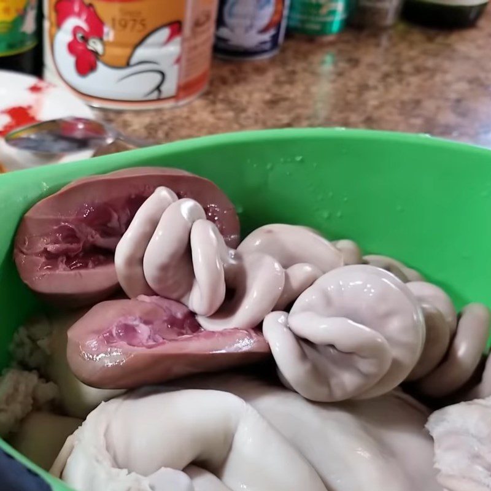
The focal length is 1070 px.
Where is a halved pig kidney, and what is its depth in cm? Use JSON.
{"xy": [97, 229], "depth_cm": 54.3}
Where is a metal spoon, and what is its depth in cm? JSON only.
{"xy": [67, 136], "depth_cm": 68.8}
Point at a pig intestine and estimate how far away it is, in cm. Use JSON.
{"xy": [323, 313], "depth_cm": 50.8}
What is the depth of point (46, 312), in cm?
54.4
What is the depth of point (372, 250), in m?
0.626
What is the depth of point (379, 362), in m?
0.494
